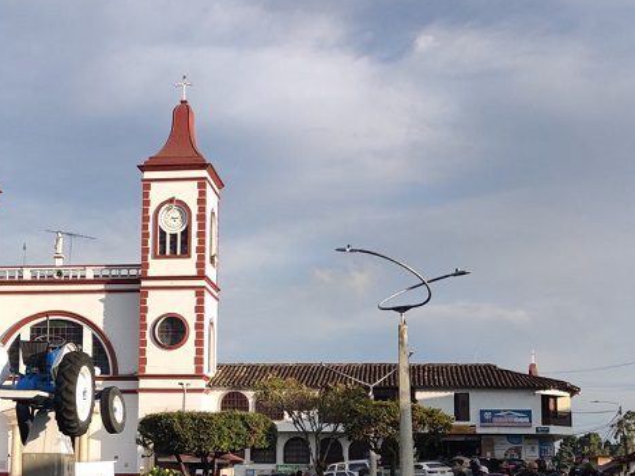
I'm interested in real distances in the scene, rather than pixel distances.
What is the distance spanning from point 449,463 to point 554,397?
9544 mm

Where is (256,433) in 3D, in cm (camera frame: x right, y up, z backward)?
(-241, -770, -4870)

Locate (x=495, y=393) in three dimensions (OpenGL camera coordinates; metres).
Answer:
(10.24, -8.96, -70.42)

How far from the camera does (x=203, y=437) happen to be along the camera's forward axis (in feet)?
153

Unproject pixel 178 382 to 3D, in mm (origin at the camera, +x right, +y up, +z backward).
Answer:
(-6641, -6947, -59428)

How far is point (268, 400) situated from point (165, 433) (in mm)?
7577

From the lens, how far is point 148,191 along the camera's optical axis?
62040 mm

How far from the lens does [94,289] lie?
61.7 meters

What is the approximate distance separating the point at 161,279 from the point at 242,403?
31.4ft

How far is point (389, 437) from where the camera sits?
37.5m

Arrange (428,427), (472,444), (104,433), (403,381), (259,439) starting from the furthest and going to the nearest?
1. (472,444)
2. (104,433)
3. (259,439)
4. (428,427)
5. (403,381)

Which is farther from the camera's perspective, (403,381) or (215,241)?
(215,241)

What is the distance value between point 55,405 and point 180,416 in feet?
97.1

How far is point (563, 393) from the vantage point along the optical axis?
71.9m

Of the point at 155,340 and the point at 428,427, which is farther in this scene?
the point at 155,340

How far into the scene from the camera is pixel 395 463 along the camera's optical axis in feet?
127

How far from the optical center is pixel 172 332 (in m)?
60.1

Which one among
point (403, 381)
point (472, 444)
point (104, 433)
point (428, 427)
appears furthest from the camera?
point (472, 444)

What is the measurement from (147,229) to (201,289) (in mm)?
4192

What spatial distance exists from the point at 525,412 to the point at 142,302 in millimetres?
23787

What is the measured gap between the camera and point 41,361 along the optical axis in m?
18.8

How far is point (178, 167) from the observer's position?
61896 millimetres

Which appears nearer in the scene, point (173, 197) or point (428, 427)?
point (428, 427)
